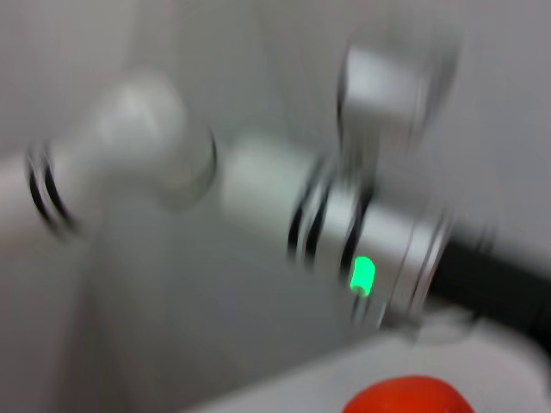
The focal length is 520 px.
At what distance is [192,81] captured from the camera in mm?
911

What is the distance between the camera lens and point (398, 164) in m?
0.681

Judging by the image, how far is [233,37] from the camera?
876mm

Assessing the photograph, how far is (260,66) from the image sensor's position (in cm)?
88.6

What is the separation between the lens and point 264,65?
88.5 centimetres

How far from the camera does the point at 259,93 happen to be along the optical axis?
900mm
